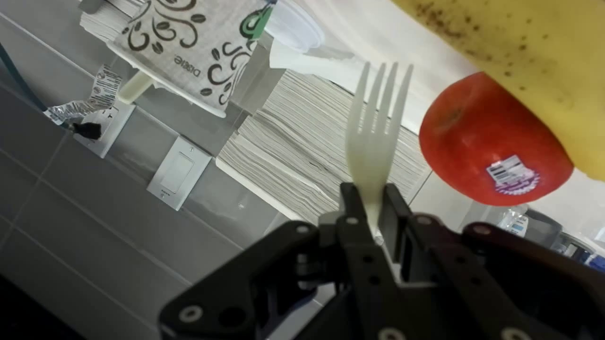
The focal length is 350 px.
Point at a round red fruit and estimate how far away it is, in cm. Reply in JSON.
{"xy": [491, 142], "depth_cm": 16.7}
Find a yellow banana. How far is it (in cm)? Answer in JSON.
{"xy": [529, 56], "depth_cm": 11.8}
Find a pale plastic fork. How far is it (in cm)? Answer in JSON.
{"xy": [373, 137], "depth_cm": 16.7}
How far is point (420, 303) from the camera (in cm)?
8.8
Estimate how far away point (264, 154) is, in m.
0.47
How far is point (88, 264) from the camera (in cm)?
64.2
